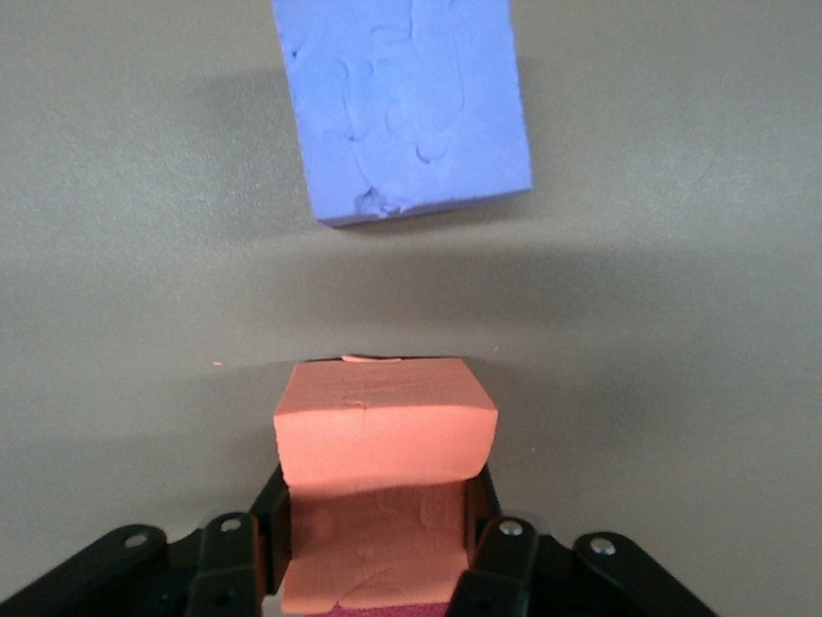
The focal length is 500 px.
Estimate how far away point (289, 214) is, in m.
0.189
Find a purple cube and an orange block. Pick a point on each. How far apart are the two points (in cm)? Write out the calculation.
Purple cube: at (405, 104), depth ~ 13.2 cm
Orange block: at (383, 482), depth ~ 14.0 cm
Gap across the image ~ 10.3 cm
Depth gap = 14.0 - 13.2 = 0.8 cm
Distance = sqrt(gap across the image**2 + depth gap**2) = sqrt(10.3**2 + 0.8**2) = 10.3 cm
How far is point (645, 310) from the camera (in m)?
0.207
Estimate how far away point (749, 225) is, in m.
0.207
